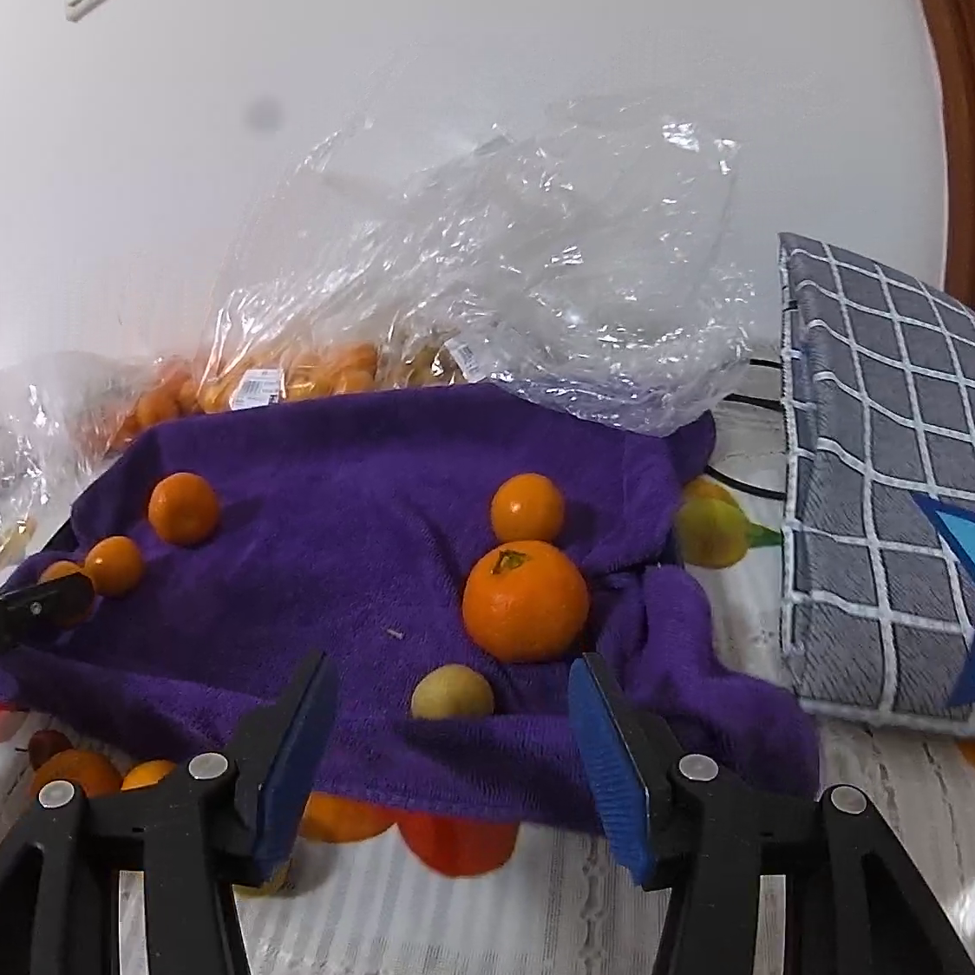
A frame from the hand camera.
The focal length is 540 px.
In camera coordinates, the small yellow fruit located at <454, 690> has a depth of 6 inches.
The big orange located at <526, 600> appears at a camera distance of 7 inches.
